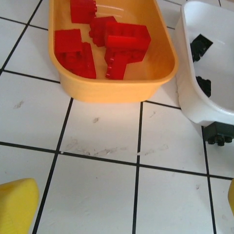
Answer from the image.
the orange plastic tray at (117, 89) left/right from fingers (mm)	left by 18
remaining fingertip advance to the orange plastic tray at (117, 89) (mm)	153
